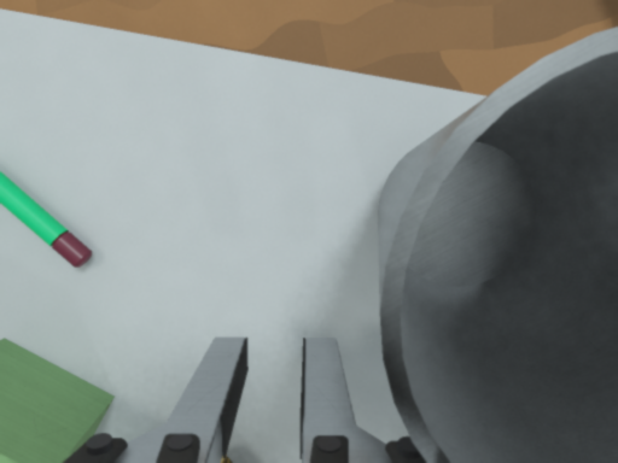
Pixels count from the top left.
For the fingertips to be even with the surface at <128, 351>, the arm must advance 3.8 cm.
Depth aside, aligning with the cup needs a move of 8.1 cm to the right and 1.7 cm up.
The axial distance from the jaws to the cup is 3.1 cm.
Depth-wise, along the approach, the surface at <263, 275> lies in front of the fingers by 3.8 cm.
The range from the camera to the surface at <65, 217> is 17.5 cm.
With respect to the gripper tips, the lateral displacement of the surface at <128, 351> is 6.0 cm to the left.
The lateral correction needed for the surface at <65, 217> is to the left.
